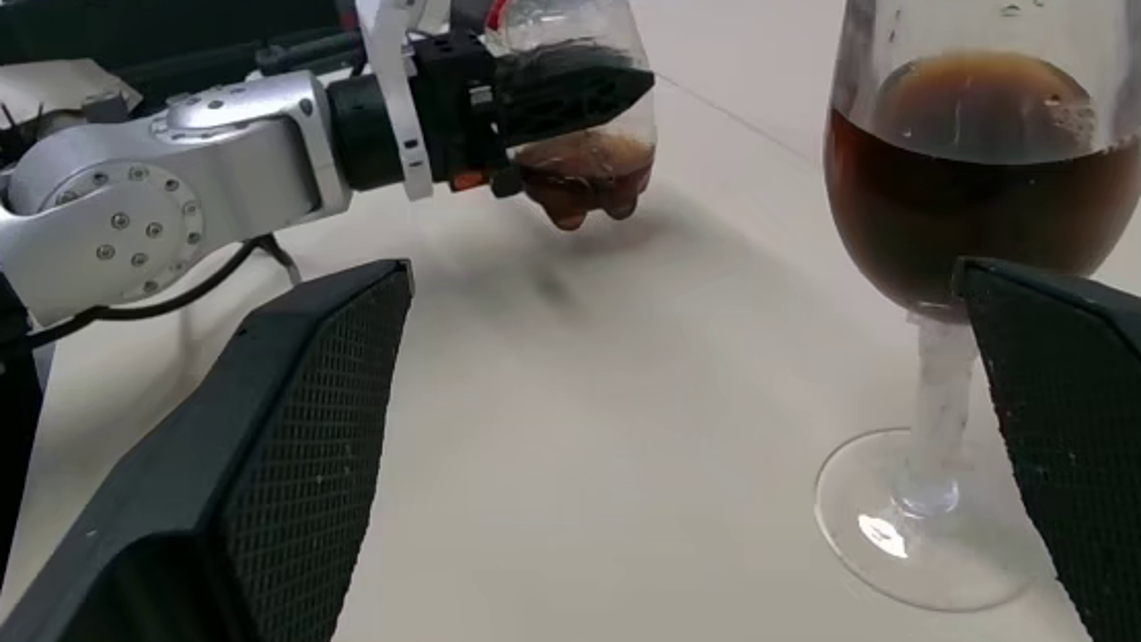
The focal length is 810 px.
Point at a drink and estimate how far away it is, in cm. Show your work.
Position in the image: (975, 161)
Edges: (840, 226), (1093, 134)
Apparent size = √((1093 - 840)² + (226 - 134)²) = 269 px
True size ≈ 6.1 cm
Distance = focal length × true size / apparent size = 810 × 6.1 / 269 = 18.4 cm
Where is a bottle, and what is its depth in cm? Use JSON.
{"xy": [564, 3], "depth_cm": 36.7}
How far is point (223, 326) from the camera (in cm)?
40.0
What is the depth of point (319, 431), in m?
0.07
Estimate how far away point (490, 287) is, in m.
0.41
